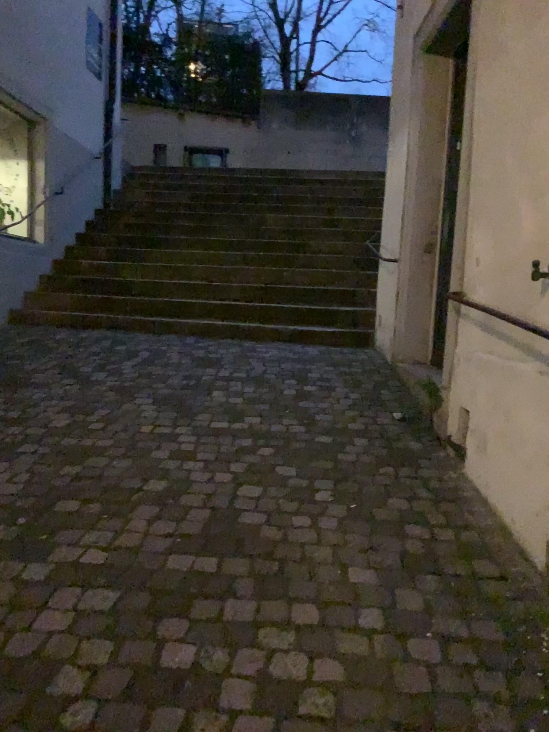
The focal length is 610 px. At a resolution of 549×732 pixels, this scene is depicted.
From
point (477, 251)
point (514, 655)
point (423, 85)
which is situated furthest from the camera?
point (423, 85)

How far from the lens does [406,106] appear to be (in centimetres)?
417

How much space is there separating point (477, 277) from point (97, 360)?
274 cm

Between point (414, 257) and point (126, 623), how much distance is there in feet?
10.3

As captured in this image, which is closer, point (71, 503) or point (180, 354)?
point (71, 503)

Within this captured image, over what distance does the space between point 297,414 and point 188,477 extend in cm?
96

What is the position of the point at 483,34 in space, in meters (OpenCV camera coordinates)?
(0.92, -1.42, 2.65)

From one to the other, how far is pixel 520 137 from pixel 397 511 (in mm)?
1515

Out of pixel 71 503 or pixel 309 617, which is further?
pixel 71 503

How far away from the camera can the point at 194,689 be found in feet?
4.78

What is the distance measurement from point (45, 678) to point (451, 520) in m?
1.50

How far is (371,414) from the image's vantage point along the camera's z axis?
3.44 meters

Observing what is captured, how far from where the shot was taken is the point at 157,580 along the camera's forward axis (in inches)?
73.8

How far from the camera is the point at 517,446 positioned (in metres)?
2.19

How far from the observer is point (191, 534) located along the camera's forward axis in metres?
2.14

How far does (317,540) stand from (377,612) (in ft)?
1.36

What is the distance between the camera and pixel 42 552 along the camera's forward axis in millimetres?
2002

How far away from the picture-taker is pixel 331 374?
13.6 ft

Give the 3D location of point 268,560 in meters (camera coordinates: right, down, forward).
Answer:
(-0.02, 0.67, 2.00)

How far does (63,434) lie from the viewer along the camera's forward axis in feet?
9.86

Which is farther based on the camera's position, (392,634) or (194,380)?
(194,380)

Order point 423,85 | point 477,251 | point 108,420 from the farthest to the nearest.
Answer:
point 423,85 → point 108,420 → point 477,251

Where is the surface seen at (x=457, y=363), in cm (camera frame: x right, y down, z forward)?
(89, 2, 291)
